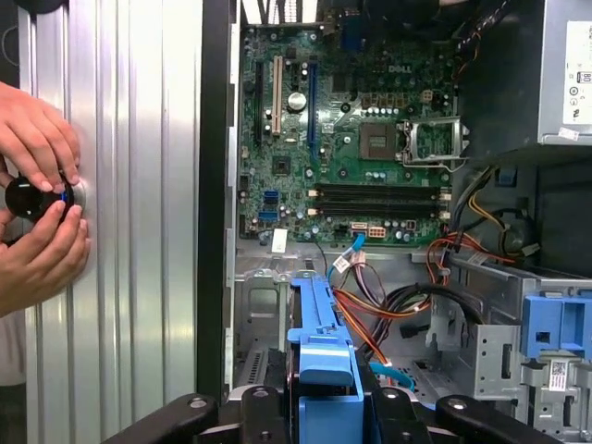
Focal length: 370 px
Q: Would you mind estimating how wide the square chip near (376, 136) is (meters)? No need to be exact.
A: Probably around 0.04 meters.
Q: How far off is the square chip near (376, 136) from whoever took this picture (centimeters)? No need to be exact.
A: Roughly 42 centimeters.
